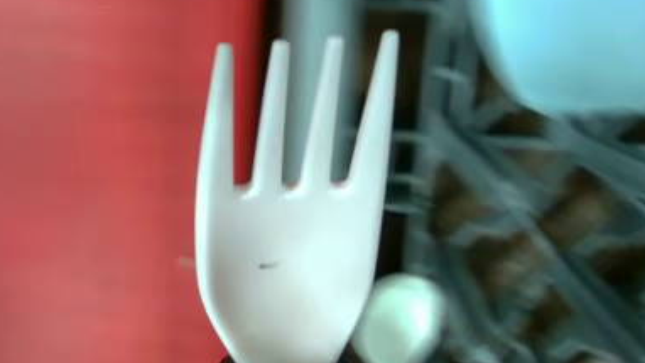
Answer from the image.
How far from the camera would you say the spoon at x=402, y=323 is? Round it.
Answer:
About 27 centimeters.
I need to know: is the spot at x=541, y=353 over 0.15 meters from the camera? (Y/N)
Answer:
Y.
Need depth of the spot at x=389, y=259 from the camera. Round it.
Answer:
About 26 centimeters.
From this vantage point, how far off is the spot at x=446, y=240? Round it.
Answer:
About 26 centimeters.
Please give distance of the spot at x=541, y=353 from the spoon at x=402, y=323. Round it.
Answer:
About 7 centimeters.
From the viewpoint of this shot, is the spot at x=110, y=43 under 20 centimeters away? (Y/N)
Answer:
N.
